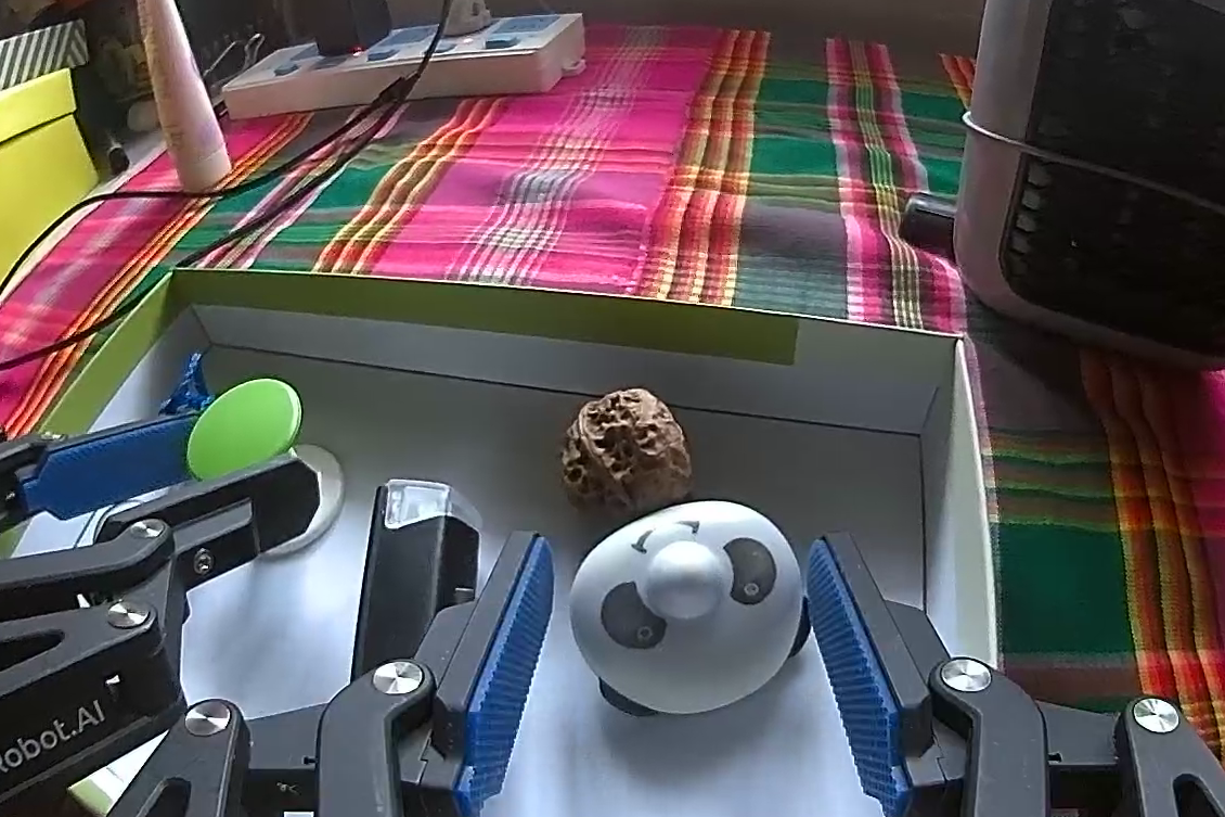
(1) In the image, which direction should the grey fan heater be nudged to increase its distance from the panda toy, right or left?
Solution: Right
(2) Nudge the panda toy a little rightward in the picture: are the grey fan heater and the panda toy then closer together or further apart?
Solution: Closer together
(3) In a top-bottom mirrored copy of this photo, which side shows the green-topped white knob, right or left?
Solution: Left
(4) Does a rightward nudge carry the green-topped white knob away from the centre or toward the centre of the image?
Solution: Toward the centre
